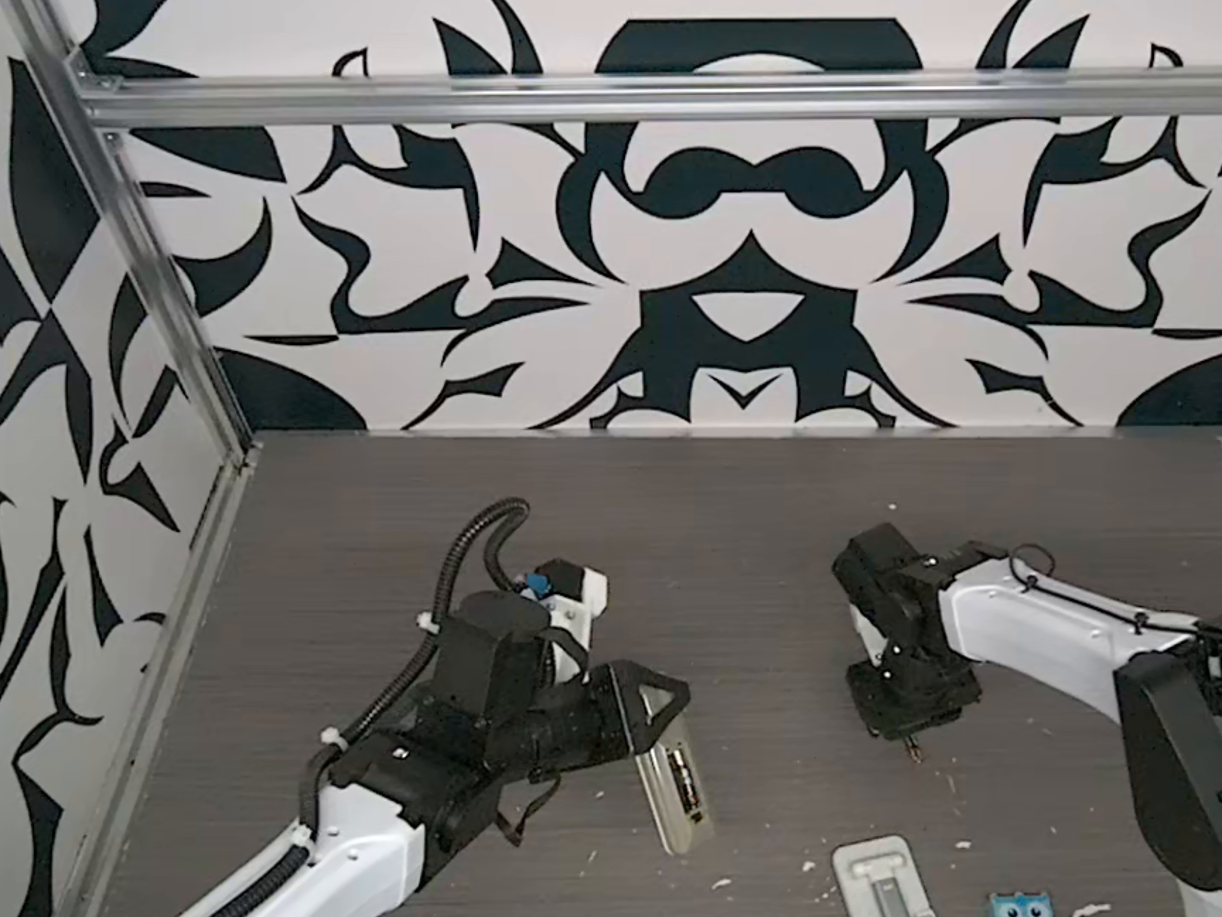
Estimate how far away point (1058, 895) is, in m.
0.878
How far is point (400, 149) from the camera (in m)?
1.007
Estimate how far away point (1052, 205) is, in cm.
106.2
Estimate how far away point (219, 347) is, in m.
1.179
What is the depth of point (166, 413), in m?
1.140
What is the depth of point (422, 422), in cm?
126.3
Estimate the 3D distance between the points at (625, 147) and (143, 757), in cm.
73.8
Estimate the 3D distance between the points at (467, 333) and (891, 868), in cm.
70.7
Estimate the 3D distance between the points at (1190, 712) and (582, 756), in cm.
37.8
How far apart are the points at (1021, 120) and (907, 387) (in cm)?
32.8
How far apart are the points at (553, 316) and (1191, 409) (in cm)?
74.5
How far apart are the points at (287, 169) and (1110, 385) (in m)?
0.906
